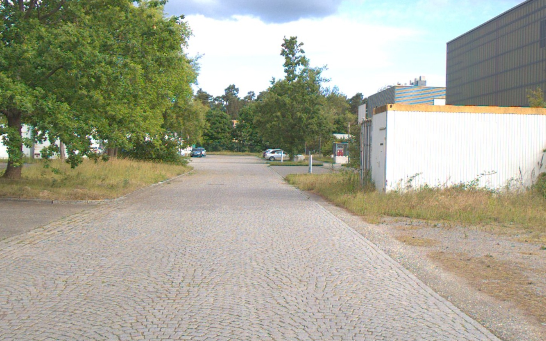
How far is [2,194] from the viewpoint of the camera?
734 inches

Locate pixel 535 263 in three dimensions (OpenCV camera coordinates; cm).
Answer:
(372, 125, 943)

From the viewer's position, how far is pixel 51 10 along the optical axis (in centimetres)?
1997

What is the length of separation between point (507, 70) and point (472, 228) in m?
33.0

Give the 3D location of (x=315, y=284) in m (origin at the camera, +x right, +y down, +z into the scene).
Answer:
(0.49, 1.26, 7.73)

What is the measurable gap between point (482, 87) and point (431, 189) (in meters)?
32.1

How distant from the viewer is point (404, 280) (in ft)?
26.7

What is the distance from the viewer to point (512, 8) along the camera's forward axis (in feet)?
139

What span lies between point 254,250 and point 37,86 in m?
10.1

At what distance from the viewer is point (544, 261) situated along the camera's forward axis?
9.61 m

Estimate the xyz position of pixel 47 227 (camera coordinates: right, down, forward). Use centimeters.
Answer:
(-447, 108, 1315)

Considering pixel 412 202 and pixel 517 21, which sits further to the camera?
pixel 517 21

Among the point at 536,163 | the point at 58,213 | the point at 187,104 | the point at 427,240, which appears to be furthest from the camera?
the point at 187,104

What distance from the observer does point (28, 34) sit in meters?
18.8

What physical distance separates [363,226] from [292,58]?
63.2 meters

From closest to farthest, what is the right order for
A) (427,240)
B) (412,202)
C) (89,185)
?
(427,240) → (412,202) → (89,185)

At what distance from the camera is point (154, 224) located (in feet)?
45.2

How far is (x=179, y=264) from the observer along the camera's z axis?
8.90 metres

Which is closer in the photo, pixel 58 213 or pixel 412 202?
pixel 58 213

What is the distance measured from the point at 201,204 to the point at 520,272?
11.4 m

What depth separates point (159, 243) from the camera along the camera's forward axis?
11.0 metres

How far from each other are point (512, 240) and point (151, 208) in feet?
30.6
